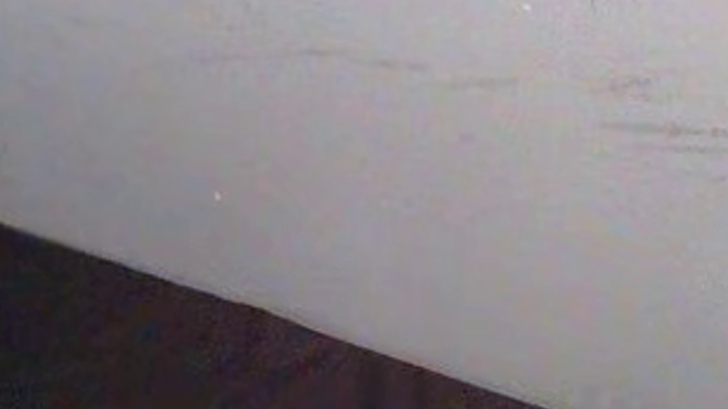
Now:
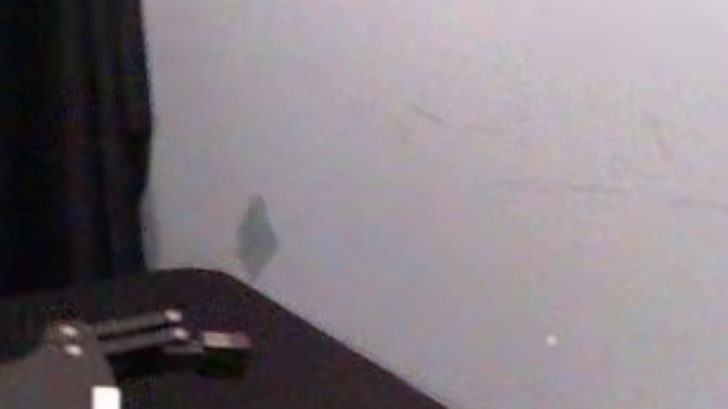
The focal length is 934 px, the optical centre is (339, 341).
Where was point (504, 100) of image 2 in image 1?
out of view
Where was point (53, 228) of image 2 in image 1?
out of view
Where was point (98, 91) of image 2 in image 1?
out of view
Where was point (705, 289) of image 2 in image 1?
[308, 122]
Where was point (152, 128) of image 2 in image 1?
out of view
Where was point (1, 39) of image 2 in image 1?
out of view
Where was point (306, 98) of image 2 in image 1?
out of view
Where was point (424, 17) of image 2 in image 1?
out of view
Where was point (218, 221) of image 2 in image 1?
out of view
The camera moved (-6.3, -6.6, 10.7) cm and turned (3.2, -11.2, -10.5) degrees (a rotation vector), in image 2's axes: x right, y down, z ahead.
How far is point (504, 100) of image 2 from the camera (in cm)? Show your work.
In image 1: out of view, so can't triangulate
Depth by eye ~ 52.2 cm
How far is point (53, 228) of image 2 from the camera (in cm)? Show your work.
In image 1: out of view, so can't triangulate
Depth by eye ~ 93.9 cm
